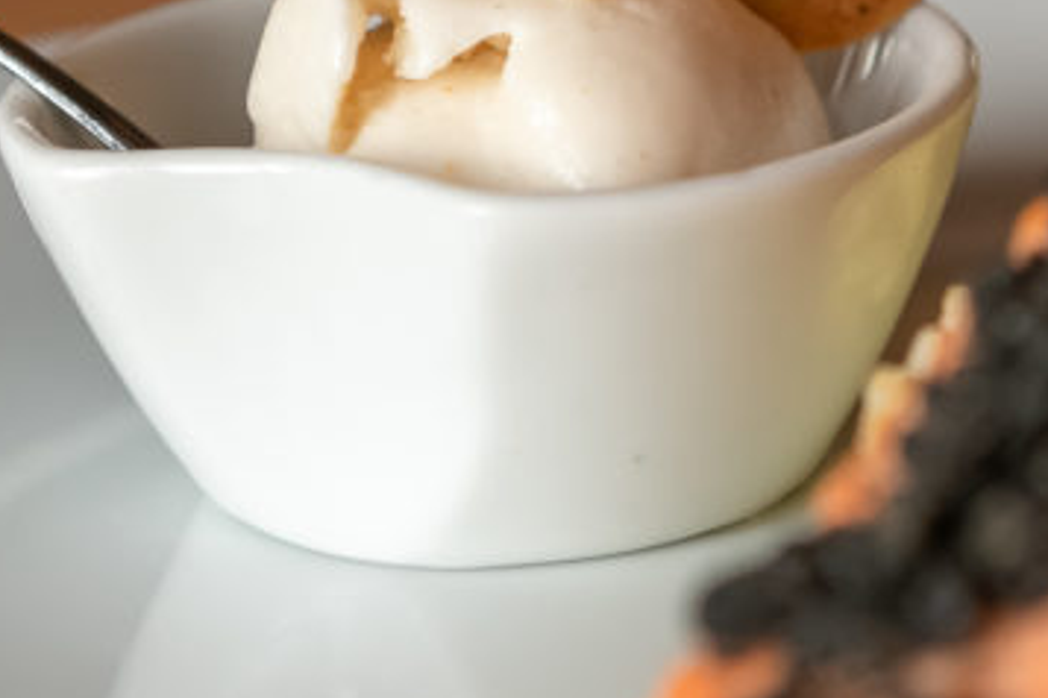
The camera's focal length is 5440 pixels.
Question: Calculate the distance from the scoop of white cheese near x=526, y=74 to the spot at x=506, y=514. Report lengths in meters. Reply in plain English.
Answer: Between the scoop of white cheese near x=526, y=74 and the spot at x=506, y=514, the distance is 0.036m.

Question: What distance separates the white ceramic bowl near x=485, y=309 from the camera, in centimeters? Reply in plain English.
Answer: The depth of the white ceramic bowl near x=485, y=309 is 43.1cm.

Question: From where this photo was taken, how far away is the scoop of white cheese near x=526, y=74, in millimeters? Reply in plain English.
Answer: From where the picture was taken, the scoop of white cheese near x=526, y=74 is about 437mm away.

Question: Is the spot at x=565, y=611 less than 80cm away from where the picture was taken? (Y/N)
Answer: Y.

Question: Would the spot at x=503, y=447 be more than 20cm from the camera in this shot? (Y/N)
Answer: Y.

